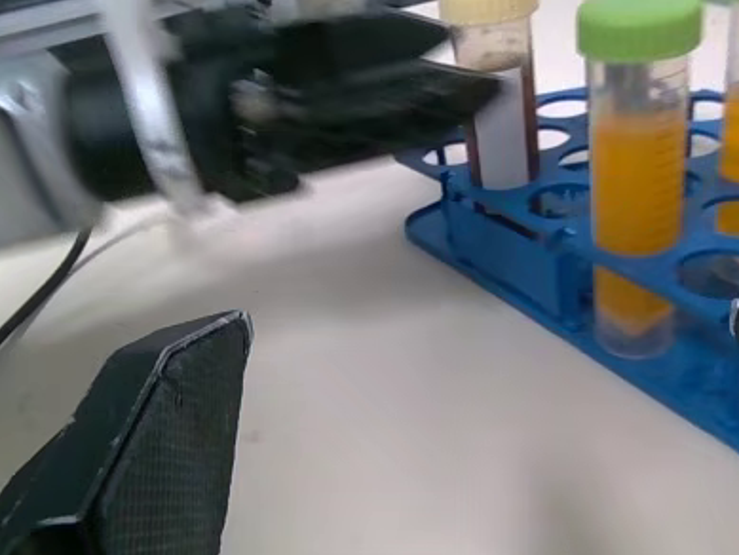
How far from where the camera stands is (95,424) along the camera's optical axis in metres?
0.070

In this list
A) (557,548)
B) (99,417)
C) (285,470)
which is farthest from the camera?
(285,470)

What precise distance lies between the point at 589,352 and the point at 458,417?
53mm

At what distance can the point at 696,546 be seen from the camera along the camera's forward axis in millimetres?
181

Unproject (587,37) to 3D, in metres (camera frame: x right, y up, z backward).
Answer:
(0.059, 0.065, -0.202)

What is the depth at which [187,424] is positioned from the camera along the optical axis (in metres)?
0.080

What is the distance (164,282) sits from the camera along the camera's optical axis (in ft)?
1.165

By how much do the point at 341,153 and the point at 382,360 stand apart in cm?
7.6

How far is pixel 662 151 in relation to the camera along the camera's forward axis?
215 millimetres

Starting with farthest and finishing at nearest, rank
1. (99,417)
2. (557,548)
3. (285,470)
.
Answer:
(285,470)
(557,548)
(99,417)

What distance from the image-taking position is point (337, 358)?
279 millimetres

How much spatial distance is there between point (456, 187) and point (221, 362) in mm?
216

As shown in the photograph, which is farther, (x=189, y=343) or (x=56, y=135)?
(x=56, y=135)

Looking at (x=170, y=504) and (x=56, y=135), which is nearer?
(x=170, y=504)

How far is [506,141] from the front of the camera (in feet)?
0.896

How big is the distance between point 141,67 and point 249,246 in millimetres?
152

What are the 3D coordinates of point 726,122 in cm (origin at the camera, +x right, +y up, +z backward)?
(12.5, 5.4, -25.5)

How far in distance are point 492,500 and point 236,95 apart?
5.64 inches

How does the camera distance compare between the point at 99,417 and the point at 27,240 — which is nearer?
the point at 99,417

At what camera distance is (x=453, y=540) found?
200 mm

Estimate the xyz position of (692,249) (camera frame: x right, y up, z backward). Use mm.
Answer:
(100, 9, -226)

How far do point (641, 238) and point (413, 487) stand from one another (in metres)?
0.104

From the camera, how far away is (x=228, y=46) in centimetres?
23.9
